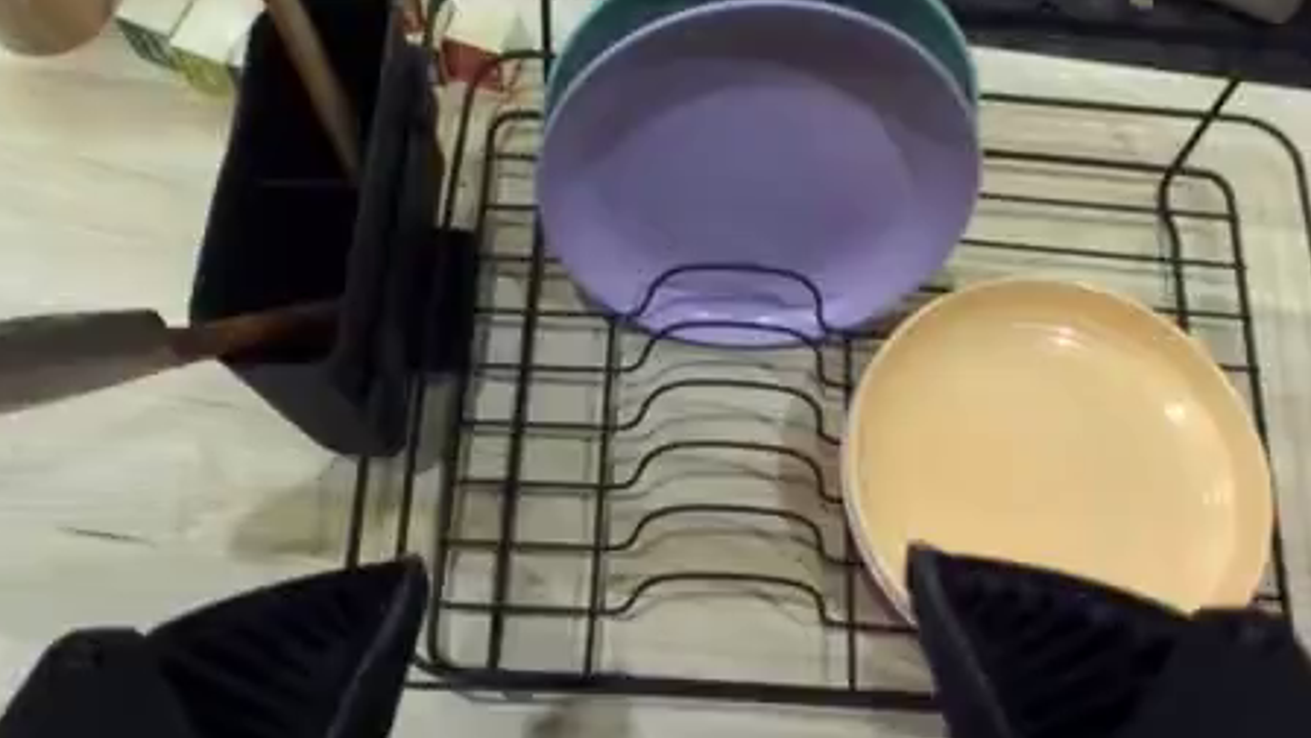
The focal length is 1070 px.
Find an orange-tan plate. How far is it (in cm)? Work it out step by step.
Pixel: (1052, 431)
Opposite edges: (843, 447), (1259, 443)
Size in the image = √((1259 − 843)² + (447 − 443)²) = 416 px
Actual size ≈ 17.7 cm
Distance = focal length × actual size ÷ size in the image = 1070 × 17.7 ÷ 416 = 45.5 cm
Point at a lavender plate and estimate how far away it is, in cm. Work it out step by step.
Pixel: (765, 150)
Opposite edges: (539, 171), (978, 171)
Size in the image = 978 − 539 = 439 px
Actual size ≈ 17.3 cm
Distance = focal length × actual size ÷ size in the image = 1070 × 17.3 ÷ 439 = 42.2 cm
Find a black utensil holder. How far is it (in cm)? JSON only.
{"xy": [317, 232], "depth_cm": 41.0}
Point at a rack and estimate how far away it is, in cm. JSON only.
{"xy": [610, 490], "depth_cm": 47.9}
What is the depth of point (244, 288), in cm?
39.0
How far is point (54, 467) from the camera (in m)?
0.467
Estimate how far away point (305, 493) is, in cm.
47.0
